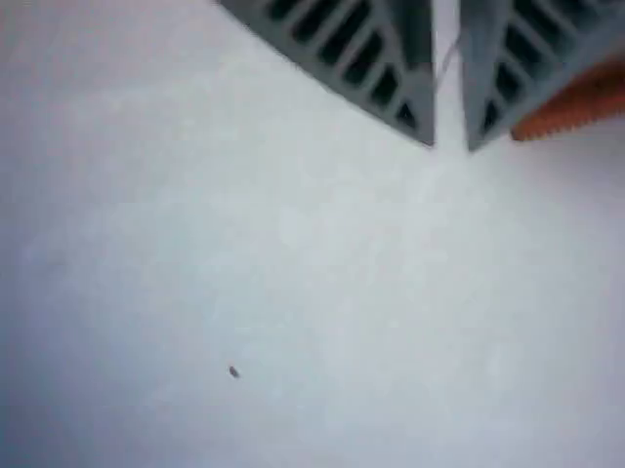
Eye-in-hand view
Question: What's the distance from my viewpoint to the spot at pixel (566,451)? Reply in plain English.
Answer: In this image, the depth of the spot at pixel (566,451) is roughly 6.2 inches.

